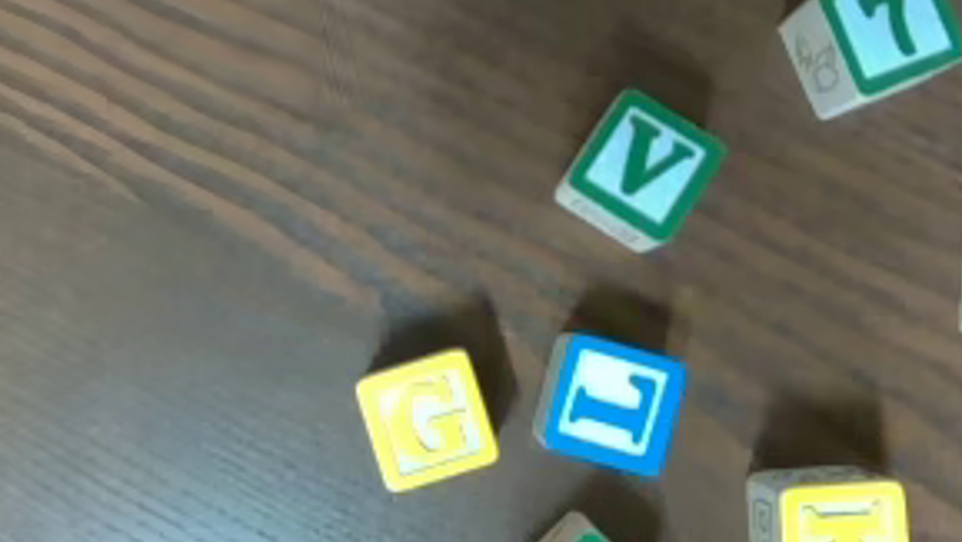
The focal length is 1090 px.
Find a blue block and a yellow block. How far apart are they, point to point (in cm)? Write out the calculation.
Blue block: pixel (610, 394), depth ≈ 27.2 cm
Yellow block: pixel (421, 397), depth ≈ 27.6 cm
Offset across the image ≈ 4.7 cm
Depth offset = 27.6 − 27.2 = 0.4 cm
Straight-line distance = √(offset across the image² + depth offset²) = √(4.7² + 0.4²) = 4.7 cm
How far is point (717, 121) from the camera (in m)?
0.302
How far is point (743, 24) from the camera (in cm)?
30.3
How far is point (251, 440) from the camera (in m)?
0.309
